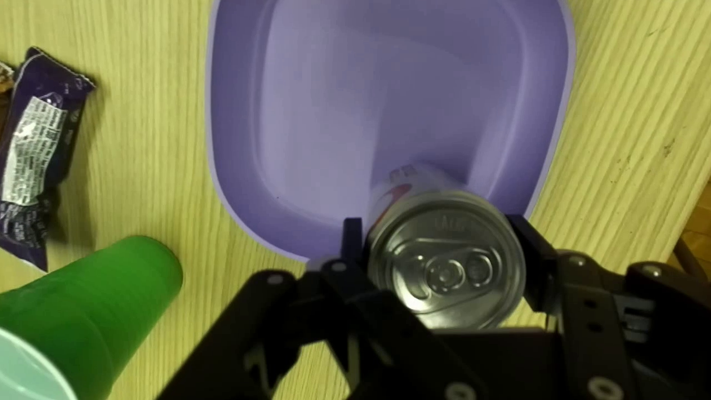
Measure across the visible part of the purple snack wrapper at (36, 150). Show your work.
Physical size ≈ 13.3 cm
Opposite edges: (10, 252), (59, 62)
Apparent size = √((59 − 10)² + (252 − 62)²) = 196 px
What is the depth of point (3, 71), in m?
0.26
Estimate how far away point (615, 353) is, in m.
0.08
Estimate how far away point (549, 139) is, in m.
0.21
